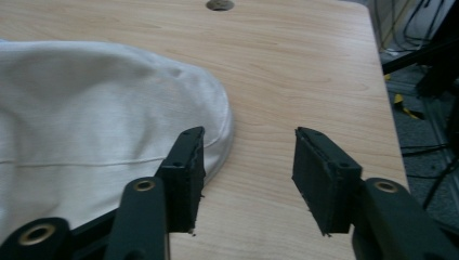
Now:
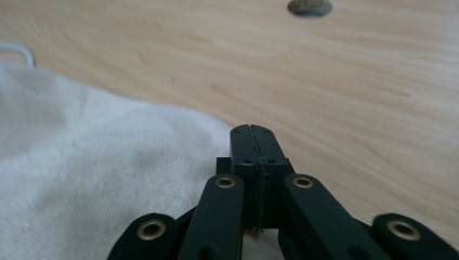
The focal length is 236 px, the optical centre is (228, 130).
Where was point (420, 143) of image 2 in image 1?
[282, 62]
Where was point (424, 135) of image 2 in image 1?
[284, 59]
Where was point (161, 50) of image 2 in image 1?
[124, 34]
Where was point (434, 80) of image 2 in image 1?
[289, 37]
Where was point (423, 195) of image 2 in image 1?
[283, 81]
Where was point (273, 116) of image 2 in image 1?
[207, 60]
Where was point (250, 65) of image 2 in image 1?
[188, 37]
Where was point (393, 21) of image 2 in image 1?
[268, 11]
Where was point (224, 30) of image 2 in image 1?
[166, 20]
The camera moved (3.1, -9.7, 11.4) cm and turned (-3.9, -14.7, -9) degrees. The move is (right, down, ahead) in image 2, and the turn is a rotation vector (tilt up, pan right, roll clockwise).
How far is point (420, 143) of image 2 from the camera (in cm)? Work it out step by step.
Match in image 1: (282, 62)
Lens distortion: small
With the camera's turn undone = (282, 62) rotated by (3.9, 14.7, 9) degrees = (366, 52)
Shift in y = 52 - 143 = -91 px
Pixels from centre = 52 - 130 = -78 px
Depth = (focal length * move down - pixels from centre * move ahead) / shift = (236 * (-9.7) - (-78) * 11.4) / (-91) = (-2289.2 - (-889.2)) / (-91) = -1400 / (-91) = 15.4 cm
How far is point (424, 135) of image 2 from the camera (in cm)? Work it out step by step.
Match in image 1: (284, 59)
Lens distortion: small
With the camera's turn undone = (284, 59) rotated by (3.9, 14.7, 9) degrees = (370, 48)
Shift in y = 48 - 135 = -87 px
Pixels from centre = 48 - 130 = -82 px
Depth = (focal length * move down - pixels from centre * move ahead) / shift = (236 * (-9.7) - (-82) * 11.4) / (-87) = (-2289.2 - (-934.8)) / (-87) = -1354.4 / (-87) = 15.6 cm
